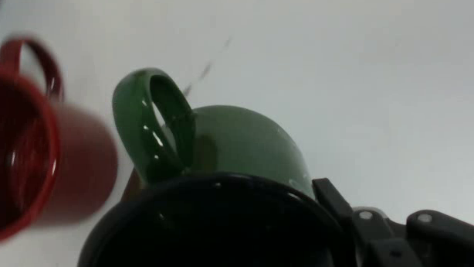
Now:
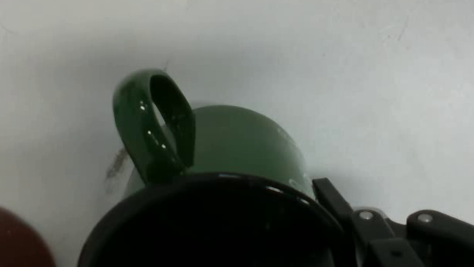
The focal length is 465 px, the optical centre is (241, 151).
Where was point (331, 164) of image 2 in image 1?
[326, 131]
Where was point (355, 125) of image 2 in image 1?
[349, 106]
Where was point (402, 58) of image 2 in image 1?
[391, 65]
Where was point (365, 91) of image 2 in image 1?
[361, 83]
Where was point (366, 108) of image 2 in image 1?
[359, 95]
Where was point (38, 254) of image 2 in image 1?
[107, 142]
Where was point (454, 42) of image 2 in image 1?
[431, 60]
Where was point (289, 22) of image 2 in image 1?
[316, 28]
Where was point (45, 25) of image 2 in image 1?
[154, 4]
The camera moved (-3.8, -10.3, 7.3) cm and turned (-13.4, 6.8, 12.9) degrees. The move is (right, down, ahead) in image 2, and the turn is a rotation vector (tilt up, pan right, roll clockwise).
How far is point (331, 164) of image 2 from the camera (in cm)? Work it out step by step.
Match in image 1: (326, 131)
Lens distortion: small
Corrected for the turn = (326, 131) rotated by (13.4, -6.8, -12.9) degrees = (253, 8)
Disparity in y = 8 − 164 = -156 px
Pixels from centre = 8 − 151 = -143 px
Depth = (focal length × move down − pixels from centre × move ahead) ÷ disparity = (465 × (-10.3) − (-143) × 7.3) ÷ (-156) = (-4789.5 − (-1043.9)) ÷ (-156) = -3745.6 ÷ (-156) = 24.0 cm
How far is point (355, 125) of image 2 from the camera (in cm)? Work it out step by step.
Match in image 1: (349, 106)
Lens distortion: small
Corrected for the turn = (349, 106) rotated by (13.4, -6.8, -12.9) degrees = (271, -24)
Disparity in y = -24 − 125 = -149 px
Pixels from centre = -24 − 151 = -175 px
Depth = (focal length × move down − pixels from centre × move ahead) ÷ disparity = (465 × (-10.3) − (-175) × 7.3) ÷ (-149) = (-4789.5 − (-1277.5)) ÷ (-149) = -3512 ÷ (-149) = 23.6 cm
